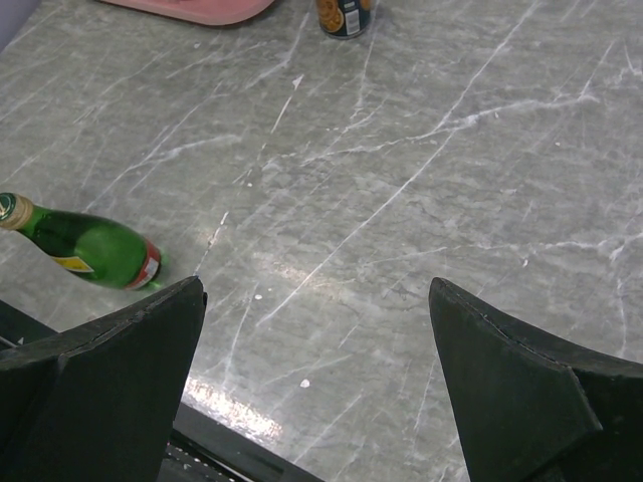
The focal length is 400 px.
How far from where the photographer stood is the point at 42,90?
0.596 m

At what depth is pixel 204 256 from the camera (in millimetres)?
469

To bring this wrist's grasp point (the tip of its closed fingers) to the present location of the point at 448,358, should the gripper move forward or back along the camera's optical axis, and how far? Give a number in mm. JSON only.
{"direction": "back", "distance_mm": 23}

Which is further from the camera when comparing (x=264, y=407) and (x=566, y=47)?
(x=566, y=47)

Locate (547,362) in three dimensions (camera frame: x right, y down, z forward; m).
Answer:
(0.040, 0.023, 0.072)

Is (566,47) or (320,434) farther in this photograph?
(566,47)

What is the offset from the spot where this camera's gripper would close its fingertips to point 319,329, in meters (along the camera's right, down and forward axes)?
(-0.004, 0.079, 0.273)

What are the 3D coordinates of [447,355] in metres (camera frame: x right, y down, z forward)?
(0.038, 0.038, 0.126)

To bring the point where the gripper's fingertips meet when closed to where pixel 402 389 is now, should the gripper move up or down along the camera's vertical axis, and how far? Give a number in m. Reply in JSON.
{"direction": "down", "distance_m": 0.132}

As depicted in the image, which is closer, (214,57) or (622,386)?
(622,386)

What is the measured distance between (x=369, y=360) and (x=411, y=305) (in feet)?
0.238

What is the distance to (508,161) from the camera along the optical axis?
457mm

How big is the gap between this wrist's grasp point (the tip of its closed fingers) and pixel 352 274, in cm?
29.1

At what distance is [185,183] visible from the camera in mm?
506

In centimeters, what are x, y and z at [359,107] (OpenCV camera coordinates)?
(3.9, -16.9, 50.9)

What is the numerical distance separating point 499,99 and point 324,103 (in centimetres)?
22.0

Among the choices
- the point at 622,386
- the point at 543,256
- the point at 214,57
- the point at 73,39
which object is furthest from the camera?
the point at 73,39

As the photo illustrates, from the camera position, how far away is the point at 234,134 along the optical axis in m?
0.521

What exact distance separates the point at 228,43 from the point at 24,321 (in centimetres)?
45.9

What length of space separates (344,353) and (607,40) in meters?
0.506

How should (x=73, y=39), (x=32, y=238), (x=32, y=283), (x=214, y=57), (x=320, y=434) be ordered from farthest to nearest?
(x=73, y=39)
(x=214, y=57)
(x=32, y=283)
(x=320, y=434)
(x=32, y=238)

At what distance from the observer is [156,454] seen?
0.110m

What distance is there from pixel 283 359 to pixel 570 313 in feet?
0.973

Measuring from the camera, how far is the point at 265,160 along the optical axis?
502 millimetres

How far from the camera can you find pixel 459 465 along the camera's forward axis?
1.196 ft

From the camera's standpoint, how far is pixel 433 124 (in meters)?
0.486
